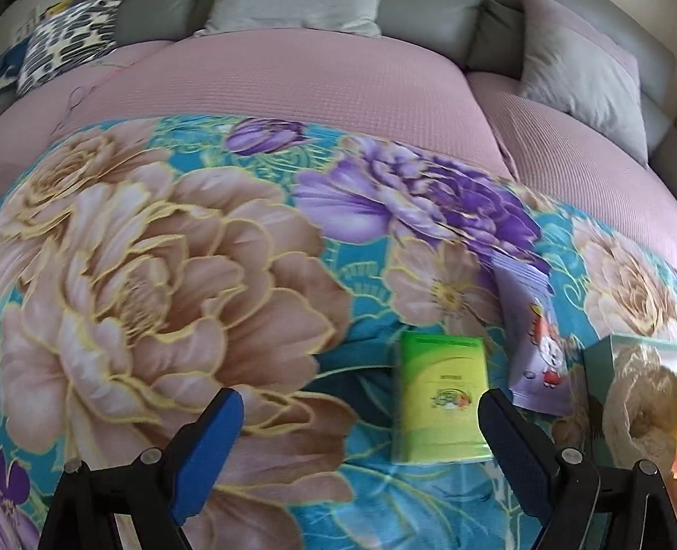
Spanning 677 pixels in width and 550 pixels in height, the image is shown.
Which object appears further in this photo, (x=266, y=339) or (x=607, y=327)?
(x=607, y=327)

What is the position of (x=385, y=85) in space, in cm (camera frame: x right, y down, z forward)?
(5.7, -25.3, 35.2)

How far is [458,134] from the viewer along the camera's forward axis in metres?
0.324

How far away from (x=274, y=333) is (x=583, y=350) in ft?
0.696

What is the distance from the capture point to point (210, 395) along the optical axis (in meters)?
0.134

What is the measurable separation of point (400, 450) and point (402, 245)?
127mm

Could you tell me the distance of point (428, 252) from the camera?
0.197m

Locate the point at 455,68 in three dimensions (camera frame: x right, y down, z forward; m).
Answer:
(0.258, -0.492, 0.567)

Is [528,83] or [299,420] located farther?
[528,83]

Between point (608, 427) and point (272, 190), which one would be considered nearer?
point (608, 427)

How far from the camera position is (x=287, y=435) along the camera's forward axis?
0.421 ft

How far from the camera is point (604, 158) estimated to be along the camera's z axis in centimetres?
38.2

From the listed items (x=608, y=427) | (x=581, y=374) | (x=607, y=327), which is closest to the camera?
(x=608, y=427)

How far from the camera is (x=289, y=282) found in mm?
174

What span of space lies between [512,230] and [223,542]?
28.3 cm

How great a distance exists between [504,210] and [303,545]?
275 millimetres

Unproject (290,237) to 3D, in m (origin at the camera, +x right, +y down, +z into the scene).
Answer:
(-0.030, -0.023, 0.191)

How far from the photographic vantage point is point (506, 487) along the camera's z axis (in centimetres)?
11.9

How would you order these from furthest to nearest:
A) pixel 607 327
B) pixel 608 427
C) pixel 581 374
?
pixel 607 327, pixel 581 374, pixel 608 427

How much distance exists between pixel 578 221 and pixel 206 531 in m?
0.398

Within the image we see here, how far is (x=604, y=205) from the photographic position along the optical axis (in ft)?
1.016

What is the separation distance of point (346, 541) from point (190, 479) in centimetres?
8.8

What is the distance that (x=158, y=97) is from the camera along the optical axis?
312mm
